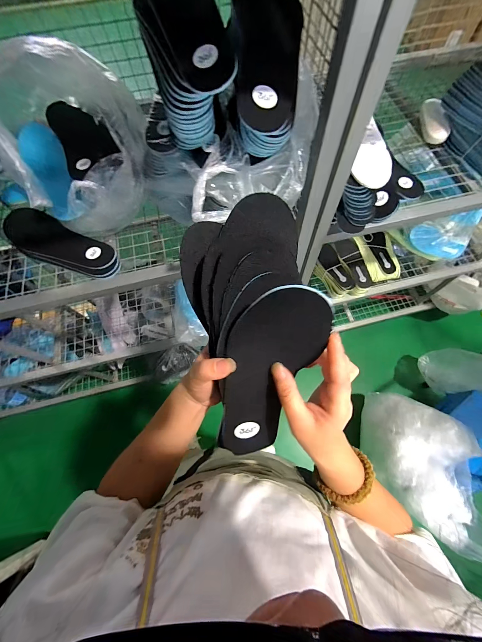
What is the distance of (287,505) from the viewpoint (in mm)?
250

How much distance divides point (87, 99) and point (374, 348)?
4.603ft

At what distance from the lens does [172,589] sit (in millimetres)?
173

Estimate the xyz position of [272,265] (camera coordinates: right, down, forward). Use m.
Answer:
(0.028, -0.048, 0.220)

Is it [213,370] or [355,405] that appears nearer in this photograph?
[213,370]

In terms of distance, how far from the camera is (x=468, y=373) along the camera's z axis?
104.1 cm

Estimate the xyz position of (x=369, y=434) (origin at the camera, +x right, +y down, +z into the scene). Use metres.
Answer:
(0.515, 0.454, 0.962)

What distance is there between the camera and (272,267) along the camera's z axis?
0.720ft

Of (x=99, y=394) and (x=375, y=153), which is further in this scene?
(x=99, y=394)

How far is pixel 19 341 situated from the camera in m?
0.939

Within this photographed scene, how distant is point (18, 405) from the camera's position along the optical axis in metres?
1.073

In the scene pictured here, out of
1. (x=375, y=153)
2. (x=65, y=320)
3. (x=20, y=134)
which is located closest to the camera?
(x=375, y=153)

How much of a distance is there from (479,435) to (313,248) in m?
1.044

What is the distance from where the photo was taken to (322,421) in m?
0.218

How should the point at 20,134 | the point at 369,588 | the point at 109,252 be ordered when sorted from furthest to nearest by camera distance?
the point at 20,134, the point at 109,252, the point at 369,588

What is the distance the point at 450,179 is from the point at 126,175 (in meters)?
0.680

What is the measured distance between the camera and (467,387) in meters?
1.060

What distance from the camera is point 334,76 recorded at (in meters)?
0.260

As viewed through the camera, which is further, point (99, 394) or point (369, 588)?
point (99, 394)

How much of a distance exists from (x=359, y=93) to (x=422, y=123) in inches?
19.11

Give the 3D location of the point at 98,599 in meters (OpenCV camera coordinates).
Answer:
(-0.093, 0.184, 0.164)

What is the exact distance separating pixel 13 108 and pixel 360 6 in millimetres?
658

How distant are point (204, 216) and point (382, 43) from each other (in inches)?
9.38
